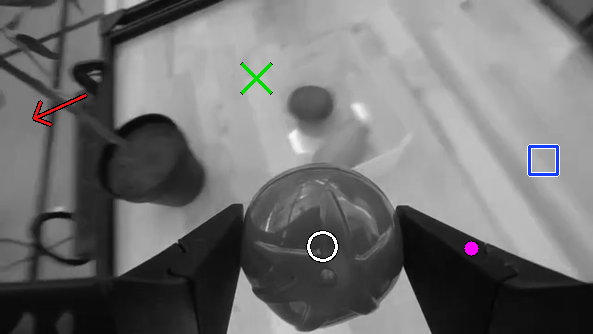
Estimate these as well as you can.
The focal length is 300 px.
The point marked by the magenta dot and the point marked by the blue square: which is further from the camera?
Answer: the point marked by the blue square
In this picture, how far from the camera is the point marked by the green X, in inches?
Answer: 20.5 in
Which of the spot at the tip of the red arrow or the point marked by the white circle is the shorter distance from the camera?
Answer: the point marked by the white circle
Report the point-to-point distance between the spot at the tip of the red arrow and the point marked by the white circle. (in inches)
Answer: 100.4 in
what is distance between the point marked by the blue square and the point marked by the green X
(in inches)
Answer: 17.0 in
